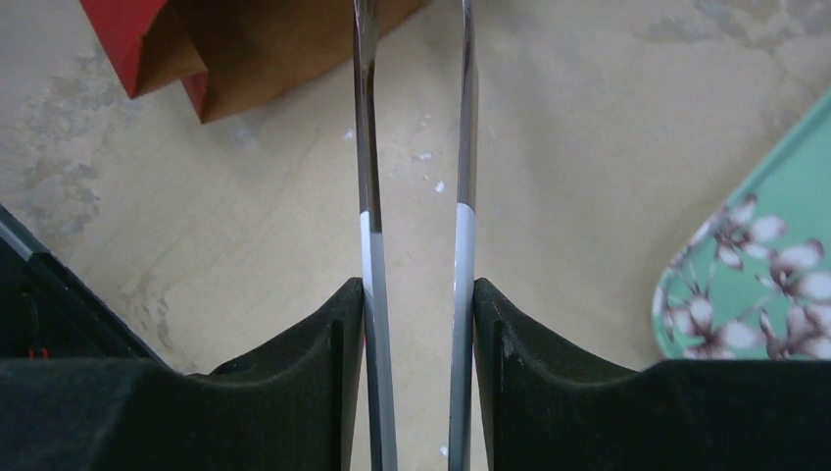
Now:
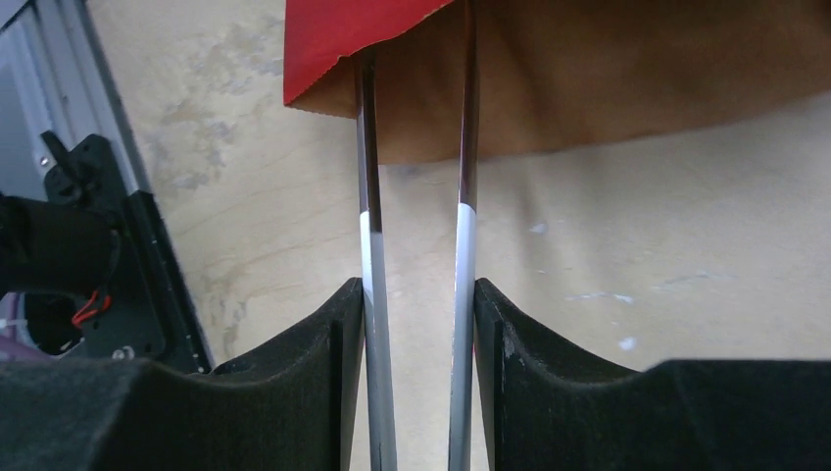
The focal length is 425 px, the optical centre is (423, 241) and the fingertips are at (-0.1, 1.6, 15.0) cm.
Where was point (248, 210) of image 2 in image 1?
[133, 224]
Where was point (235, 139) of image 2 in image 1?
[98, 173]
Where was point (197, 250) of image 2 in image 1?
[106, 278]
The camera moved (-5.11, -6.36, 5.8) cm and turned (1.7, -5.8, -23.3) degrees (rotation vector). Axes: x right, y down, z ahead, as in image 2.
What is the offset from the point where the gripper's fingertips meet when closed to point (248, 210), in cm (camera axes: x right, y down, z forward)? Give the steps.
Same point in image 1: (133, 224)
Lens distortion: small
Corrected for the turn = (133, 224) rotated by (-1.7, 5.8, 23.3) degrees = (218, 139)
Parallax in y = 139 − 210 = -71 px
Pixels from centre = 139 − 241 = -102 px
Depth = (focal length × move down − pixels from centre × move ahead) / parallax = (425 × (-6.36) − (-102) × 5.8) / (-71) = (-2703 − (-591.6)) / (-71) = -2111.4 / (-71) = 29.7 cm
Right of the camera = (x − centre x) × depth / focal length = (248 − 423) × 29.7 / 425 = -12.2 cm
Down from the camera = (y − centre y) × depth / focal length = (210 − 241) × 29.7 / 425 = -2.2 cm
Offset = (right, down, depth) − fingertips = (-12.2, -2.2, 29.7) − (-0.1, 1.6, 15.0) = (-12.1, -3.8, 14.7) cm
Between the fingers? no
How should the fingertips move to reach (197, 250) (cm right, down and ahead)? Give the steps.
Same point in image 1: (106, 278)
Lens distortion: small
Corrected for the turn = (106, 278) rotated by (-1.7, 5.8, 23.3) degrees = (176, 176)
Parallax in y = 176 − 250 = -74 px
Pixels from centre = 176 − 241 = -65 px
Depth = (focal length × move down − pixels from centre × move ahead) / parallax = (425 × (-6.36) − (-65) × 5.8) / (-74) = (-2703 − (-377)) / (-74) = -2326 / (-74) = 31.4 cm
Right of the camera ≈ -16.9 cm
Down from the camera ≈ 0.7 cm
Offset = (right, down, depth) − fingertips = (-16.9, 0.7, 31.4) − (-0.1, 1.6, 15.0) = (-16.8, -0.9, 16.4) cm
Between the fingers? no
